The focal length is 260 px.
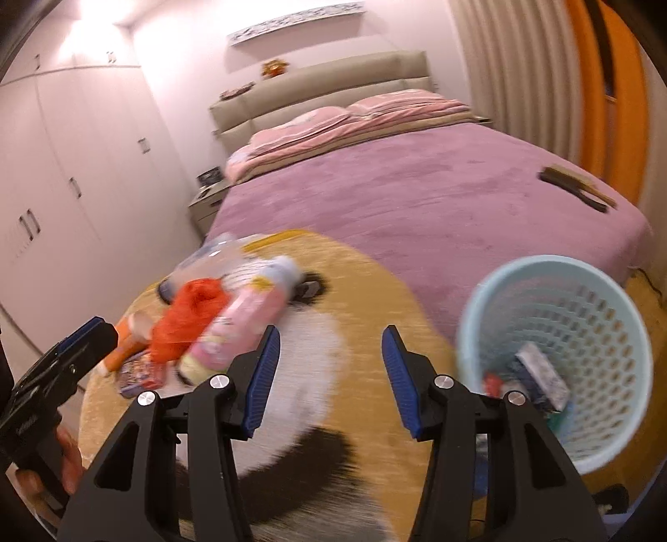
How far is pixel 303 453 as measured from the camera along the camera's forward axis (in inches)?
6.49

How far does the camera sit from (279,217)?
3.004ft

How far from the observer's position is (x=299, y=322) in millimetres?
265

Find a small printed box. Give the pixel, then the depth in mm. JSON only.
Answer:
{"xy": [138, 377], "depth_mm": 244}

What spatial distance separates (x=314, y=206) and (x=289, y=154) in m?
0.720

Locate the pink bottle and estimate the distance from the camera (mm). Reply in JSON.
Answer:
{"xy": [239, 329], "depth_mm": 232}

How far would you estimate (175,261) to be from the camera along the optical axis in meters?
1.642

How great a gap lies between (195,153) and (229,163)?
2.625 feet

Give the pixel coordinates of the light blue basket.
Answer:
(600,292)

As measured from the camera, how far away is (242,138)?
176.3 cm

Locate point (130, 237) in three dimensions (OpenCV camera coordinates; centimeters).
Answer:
(-123.2, -20.6, 119.7)

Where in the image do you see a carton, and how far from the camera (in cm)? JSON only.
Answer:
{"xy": [542, 377], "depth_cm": 26.8}

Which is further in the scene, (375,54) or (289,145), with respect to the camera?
(375,54)

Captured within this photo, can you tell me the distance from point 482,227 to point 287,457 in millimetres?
644

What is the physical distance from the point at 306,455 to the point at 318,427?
2.6 cm

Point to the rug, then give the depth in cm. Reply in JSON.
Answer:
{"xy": [375, 300], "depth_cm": 25.5}

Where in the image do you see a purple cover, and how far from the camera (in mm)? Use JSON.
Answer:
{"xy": [438, 183], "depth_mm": 796}

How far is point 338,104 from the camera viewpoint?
5.543 feet

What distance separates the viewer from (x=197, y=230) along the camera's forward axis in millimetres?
2071

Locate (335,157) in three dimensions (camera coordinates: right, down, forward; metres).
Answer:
(0.015, -0.618, 1.306)

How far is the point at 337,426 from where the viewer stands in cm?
17.6

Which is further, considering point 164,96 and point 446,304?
point 164,96

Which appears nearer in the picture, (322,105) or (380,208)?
(380,208)
